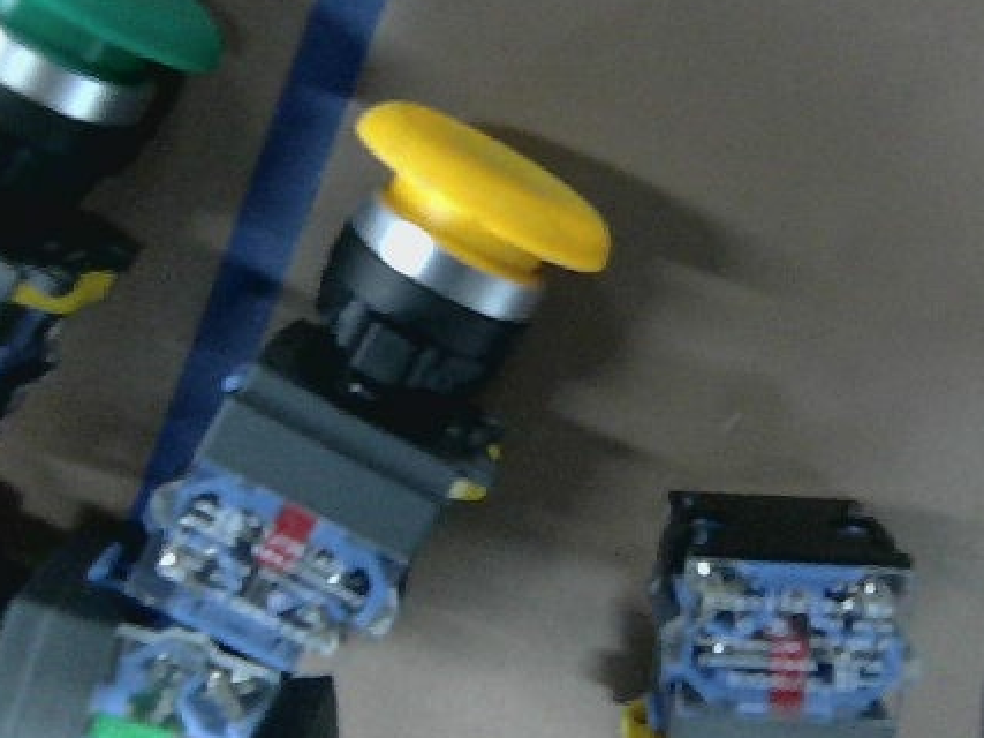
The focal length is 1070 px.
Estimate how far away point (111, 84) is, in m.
0.145
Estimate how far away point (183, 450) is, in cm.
17.2
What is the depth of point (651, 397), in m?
0.175
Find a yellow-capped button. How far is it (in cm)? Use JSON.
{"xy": [503, 215], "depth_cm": 14.3}
